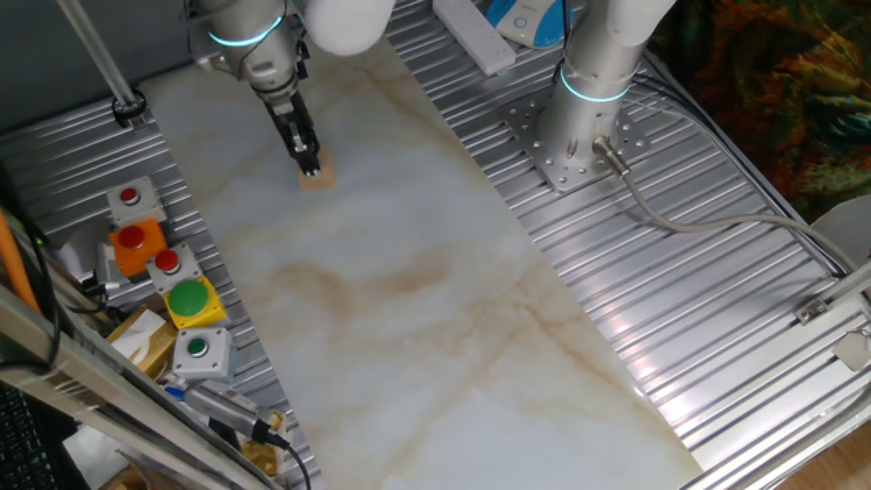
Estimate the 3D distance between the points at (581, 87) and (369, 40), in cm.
46.8
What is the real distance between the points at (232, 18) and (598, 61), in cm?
56.6
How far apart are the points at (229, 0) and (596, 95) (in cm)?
62.1
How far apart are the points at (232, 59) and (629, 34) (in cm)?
58.0
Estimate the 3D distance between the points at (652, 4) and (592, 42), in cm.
10.8
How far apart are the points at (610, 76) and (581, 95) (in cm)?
6.4
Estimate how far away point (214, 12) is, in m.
0.747
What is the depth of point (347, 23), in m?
0.699
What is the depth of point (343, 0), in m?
0.677
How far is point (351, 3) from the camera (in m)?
0.682
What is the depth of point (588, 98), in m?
1.082
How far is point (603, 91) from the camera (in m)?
1.064
